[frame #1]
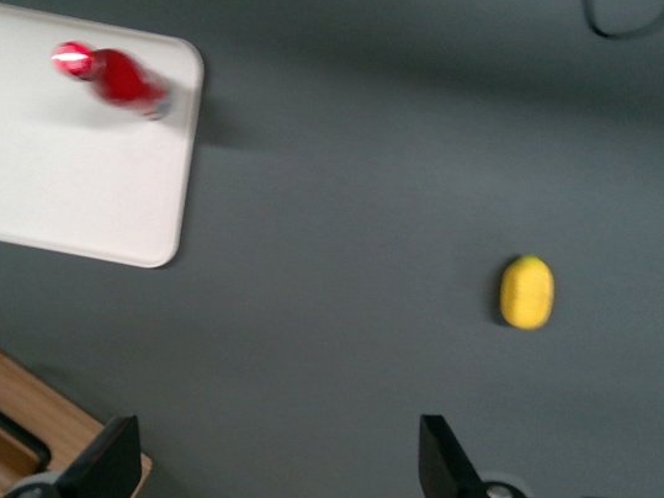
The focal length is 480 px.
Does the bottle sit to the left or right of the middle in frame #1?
Left

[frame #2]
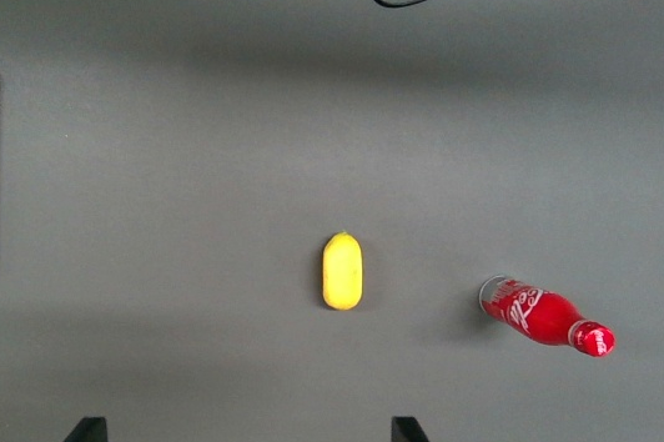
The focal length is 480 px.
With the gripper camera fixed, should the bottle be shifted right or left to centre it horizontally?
Left

